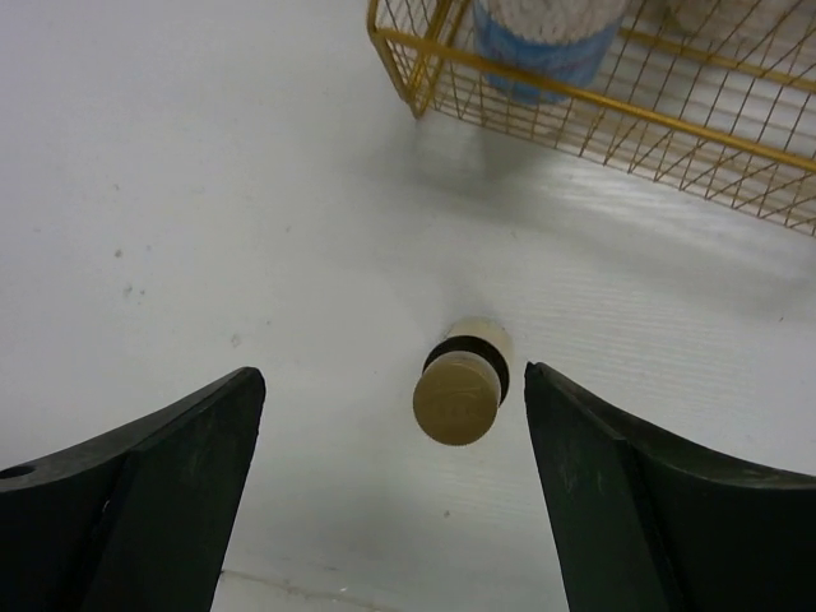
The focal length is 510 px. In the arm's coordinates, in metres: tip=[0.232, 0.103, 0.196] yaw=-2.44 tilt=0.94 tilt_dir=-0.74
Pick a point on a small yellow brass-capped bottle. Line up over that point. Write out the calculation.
Small yellow brass-capped bottle: at (460, 392)
Going straight down, the gripper lands at: (425, 363)
Offset right in the picture ≈ 0.018 m
Offset up in the picture ≈ -0.006 m
Picture right, in the arm's axes = (cos(yaw), sin(yaw)) = (cos(-2.44), sin(-2.44)) = (-0.764, -0.645)
Picture up, in the arm's axes = (-sin(yaw), cos(yaw)) = (0.645, -0.764)
Move = offset right × picture right + offset up × picture up = 0.018 × (-0.764, -0.645) + (-0.006) × (0.645, -0.764) = (-0.018, -0.007) m
Goal = tip + move = (0.232, 0.103) + (-0.018, -0.007) = (0.214, 0.096) m
Distance to move = √((-0.018)² + (-0.007)²) = 0.019 m
Lined up already (within 0.02 m)? 0.019 < 0.02, so yes
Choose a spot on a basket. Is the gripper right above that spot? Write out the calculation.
Basket: at (706, 115)
Going straight down, the gripper lands at: (425, 363)
Offset right in the picture ≈ 0.148 m
Offset up in the picture ≈ 0.134 m
Picture right, in the arm's axes = (cos(yaw), sin(yaw)) = (cos(-2.44), sin(-2.44)) = (-0.764, -0.645)
Picture up, in the arm's axes = (-sin(yaw), cos(yaw)) = (0.645, -0.764)
Move = offset right × picture right + offset up × picture up = 0.148 × (-0.764, -0.645) + 0.134 × (0.645, -0.764) = (-0.027, -0.198) m
Goal = tip + move = (0.232, 0.103) + (-0.027, -0.198) = (0.205, -0.095) m
Distance to move = √((-0.027)² + (-0.198)²) = 0.200 m
Lined up (within 0.02 m)? 0.200 ≥ 0.02, so no
